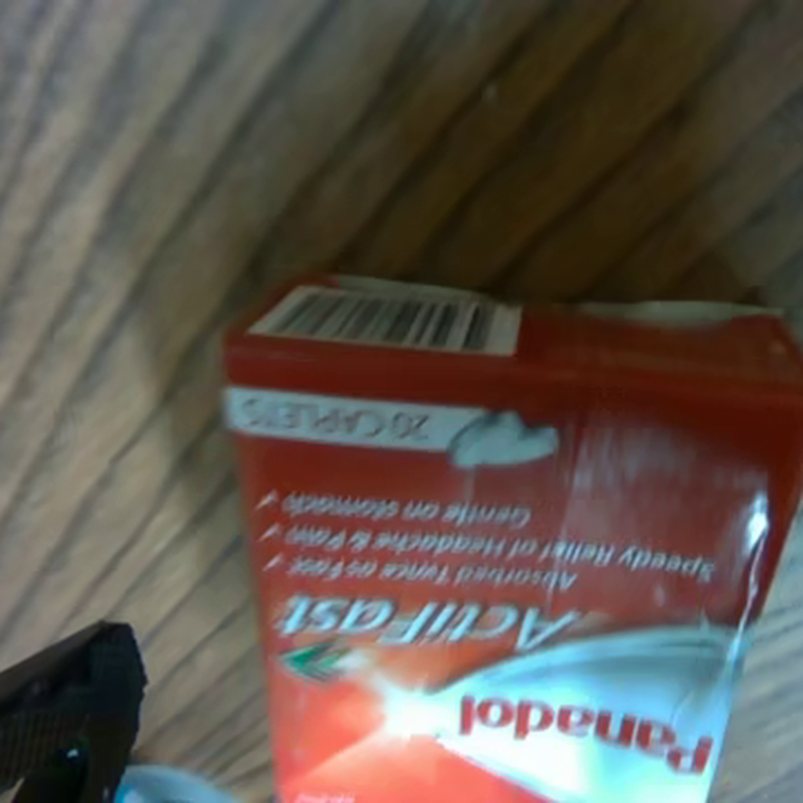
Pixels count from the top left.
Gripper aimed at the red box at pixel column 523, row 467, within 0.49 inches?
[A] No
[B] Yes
A
